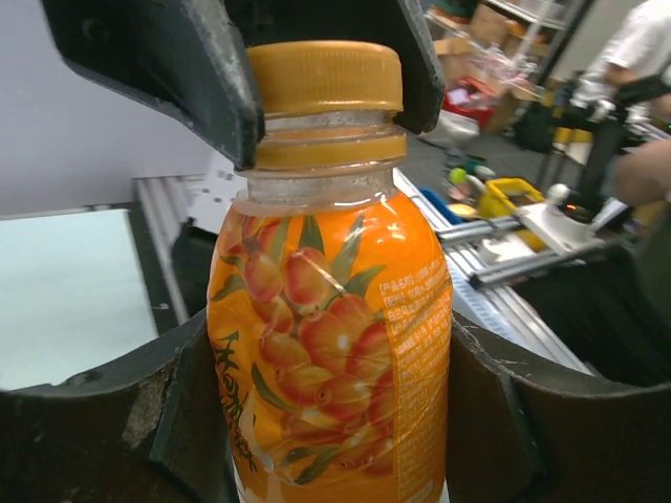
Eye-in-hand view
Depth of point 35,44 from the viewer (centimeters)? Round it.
54 centimeters
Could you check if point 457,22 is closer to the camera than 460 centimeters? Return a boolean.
True
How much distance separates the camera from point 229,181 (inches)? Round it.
19 inches
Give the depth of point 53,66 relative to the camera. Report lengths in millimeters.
561 millimeters
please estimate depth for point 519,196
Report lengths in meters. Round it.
2.47 meters
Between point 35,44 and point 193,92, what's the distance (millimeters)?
628 millimeters
